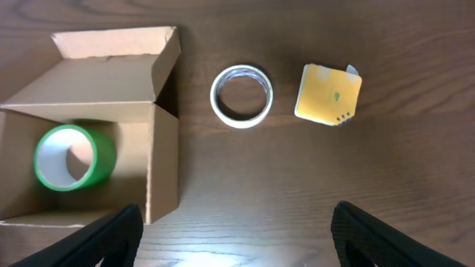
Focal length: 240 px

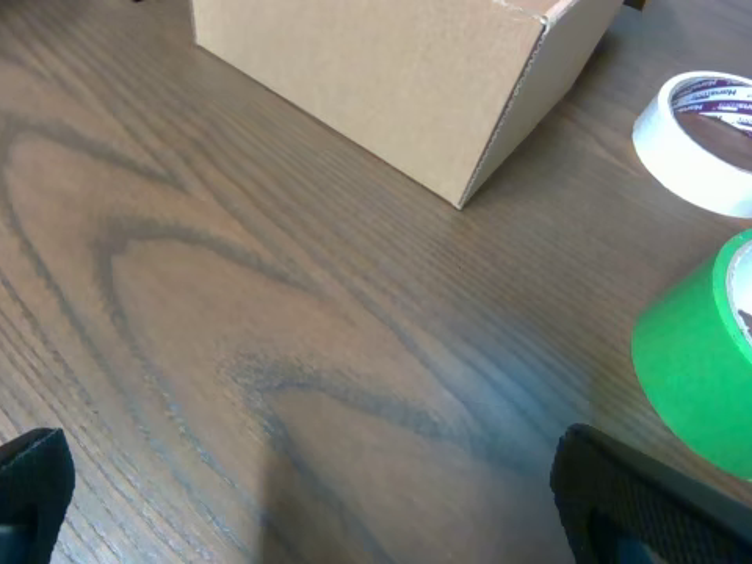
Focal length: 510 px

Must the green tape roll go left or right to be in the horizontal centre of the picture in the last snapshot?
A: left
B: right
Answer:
A
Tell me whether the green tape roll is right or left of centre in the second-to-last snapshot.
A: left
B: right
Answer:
A
